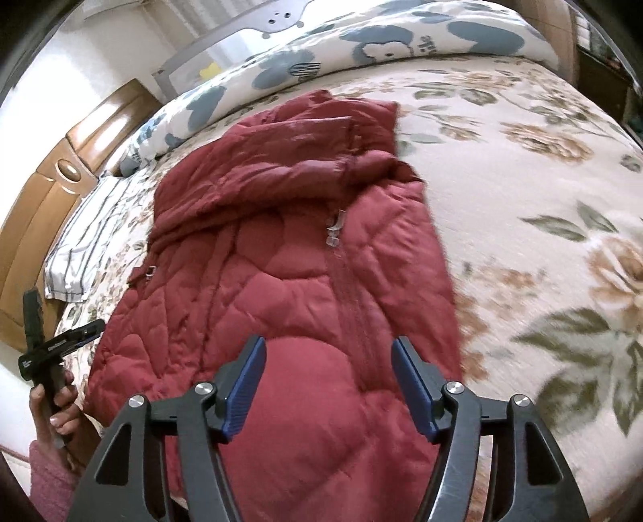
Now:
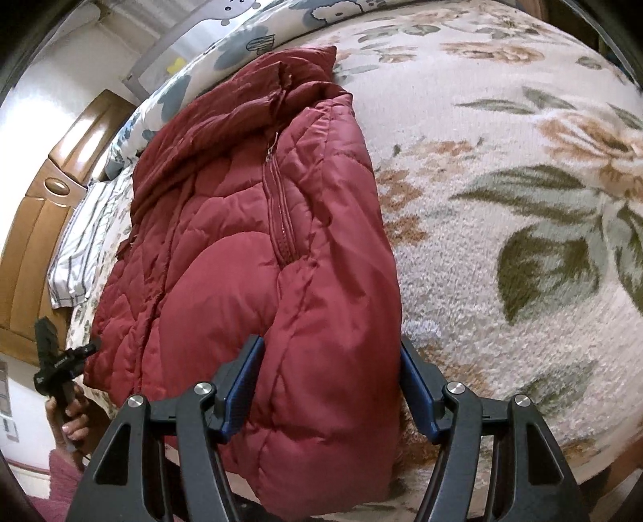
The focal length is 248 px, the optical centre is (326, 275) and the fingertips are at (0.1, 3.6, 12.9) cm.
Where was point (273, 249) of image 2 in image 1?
[353, 372]
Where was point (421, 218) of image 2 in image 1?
[484, 356]
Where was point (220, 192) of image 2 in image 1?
[277, 270]
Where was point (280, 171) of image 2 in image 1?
[352, 270]
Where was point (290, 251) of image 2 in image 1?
[373, 380]
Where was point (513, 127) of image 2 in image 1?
[568, 260]
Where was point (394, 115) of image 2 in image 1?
[462, 217]
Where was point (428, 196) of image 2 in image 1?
[493, 334]
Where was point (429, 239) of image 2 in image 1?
[488, 378]
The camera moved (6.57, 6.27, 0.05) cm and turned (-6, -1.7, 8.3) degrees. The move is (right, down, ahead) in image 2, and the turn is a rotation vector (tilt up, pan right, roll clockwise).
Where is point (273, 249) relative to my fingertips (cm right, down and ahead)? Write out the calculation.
Same point in image 1: (353, 372)
Lens distortion: small
Corrected for the turn = (353, 372) rotated by (6, 1.7, -8.3) degrees = (371, 338)
Disparity in x = 371 - 273 = 98 px
Pixels from centre = 371 - 326 = 45 px
Depth = (focal length * move right - pixels from centre * move ahead) / disparity = (248 * 6.57 - 45 * 0.05) / 98 = (1629.36 - 2.25) / 98 = 1627.11 / 98 = 16.6 cm
Right of the camera = (x - centre x) * depth / focal length = (273 - 326) * 16.6 / 248 = -3.5 cm
Down from the camera = (y - centre y) * depth / focal length = (249 - 275) * 16.6 / 248 = -1.7 cm
From the fingertips = (right, down, depth) - fingertips = (-3.5, -1.7, 16.6) - (0.1, 3.6, 12.9) = (-3.6, -5.3, 3.7) cm
Is that point where the fingertips would close? no
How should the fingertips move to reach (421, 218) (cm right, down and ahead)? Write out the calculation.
Same point in image 1: (484, 356)
Lens distortion: too large to triangulate
Estimated depth ~ 14.8 cm
Right of the camera ~ 6.1 cm
Down from the camera ~ -3.7 cm
From the fingertips = (right, down, depth) - fingertips = (6.1, -3.7, 14.8) - (0.1, 3.6, 12.9) = (6.0, -7.3, 1.9) cm
Is that point where the fingertips would close? no
